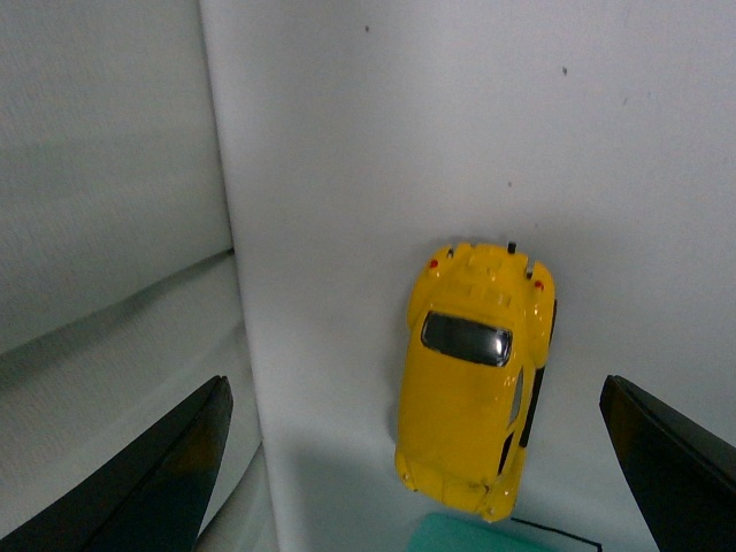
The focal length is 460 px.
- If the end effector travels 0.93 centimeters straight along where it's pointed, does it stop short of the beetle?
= yes
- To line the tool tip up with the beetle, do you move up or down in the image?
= down
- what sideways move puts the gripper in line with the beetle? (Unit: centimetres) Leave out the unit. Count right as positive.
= +2.1
